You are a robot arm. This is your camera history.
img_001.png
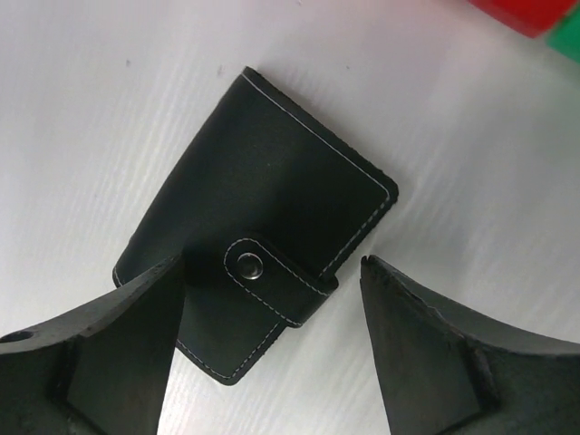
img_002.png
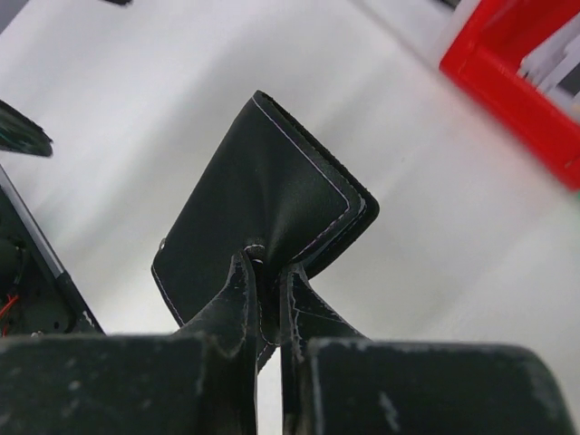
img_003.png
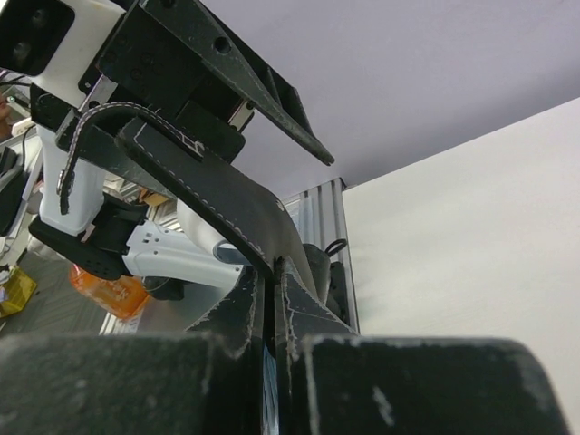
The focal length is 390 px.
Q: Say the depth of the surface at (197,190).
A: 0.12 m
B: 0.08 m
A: A: 0.12 m
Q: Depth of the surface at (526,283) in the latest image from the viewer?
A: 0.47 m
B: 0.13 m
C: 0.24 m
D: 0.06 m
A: A: 0.47 m
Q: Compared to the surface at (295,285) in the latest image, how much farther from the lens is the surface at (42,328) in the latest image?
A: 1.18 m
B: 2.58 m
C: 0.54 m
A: B: 2.58 m
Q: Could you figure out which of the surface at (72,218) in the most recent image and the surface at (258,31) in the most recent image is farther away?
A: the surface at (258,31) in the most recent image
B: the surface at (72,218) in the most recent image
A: A: the surface at (258,31) in the most recent image
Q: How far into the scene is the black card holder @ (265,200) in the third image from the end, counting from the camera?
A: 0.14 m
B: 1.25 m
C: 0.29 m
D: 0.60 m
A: A: 0.14 m
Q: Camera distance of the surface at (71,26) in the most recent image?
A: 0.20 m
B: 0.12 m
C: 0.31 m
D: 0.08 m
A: A: 0.20 m
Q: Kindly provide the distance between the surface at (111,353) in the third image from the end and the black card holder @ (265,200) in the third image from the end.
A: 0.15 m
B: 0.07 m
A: B: 0.07 m
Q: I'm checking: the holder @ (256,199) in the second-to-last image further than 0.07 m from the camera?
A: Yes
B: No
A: A: Yes
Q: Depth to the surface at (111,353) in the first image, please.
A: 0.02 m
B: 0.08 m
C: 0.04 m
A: B: 0.08 m
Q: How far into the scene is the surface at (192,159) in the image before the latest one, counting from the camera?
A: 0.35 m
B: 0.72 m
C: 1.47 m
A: A: 0.35 m
